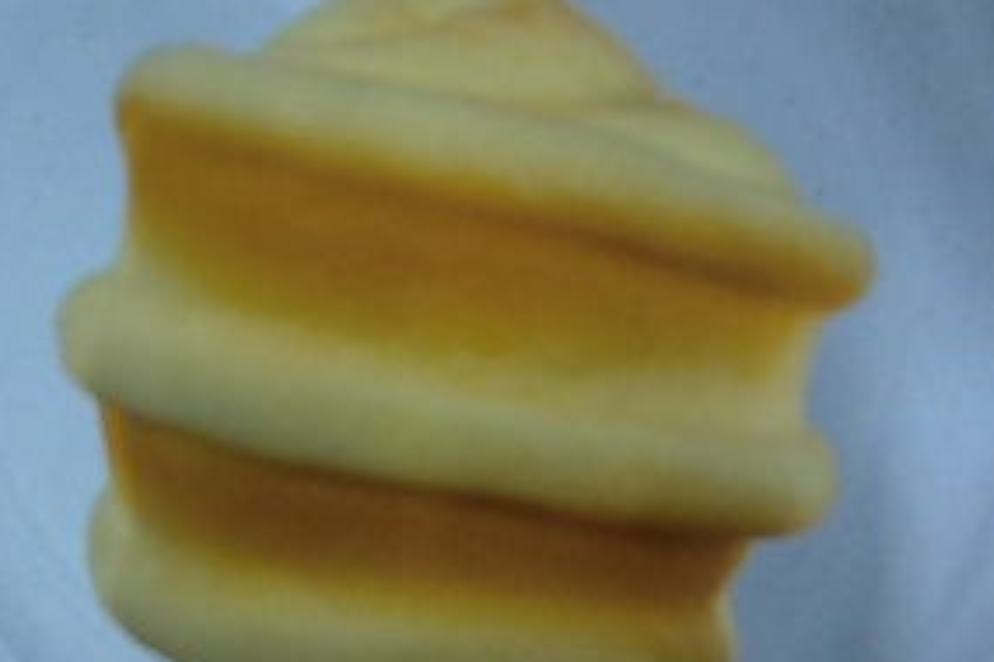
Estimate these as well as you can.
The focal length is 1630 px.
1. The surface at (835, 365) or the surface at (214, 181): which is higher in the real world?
The surface at (214, 181)
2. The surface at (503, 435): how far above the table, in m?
0.089 m
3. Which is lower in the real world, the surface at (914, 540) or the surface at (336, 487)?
The surface at (914, 540)
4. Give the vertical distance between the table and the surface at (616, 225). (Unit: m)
0.083 m
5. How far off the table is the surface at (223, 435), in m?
0.092 m
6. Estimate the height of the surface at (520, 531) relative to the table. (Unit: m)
0.088 m
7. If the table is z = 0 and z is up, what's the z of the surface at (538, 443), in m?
0.088 m
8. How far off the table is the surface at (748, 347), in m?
0.076 m
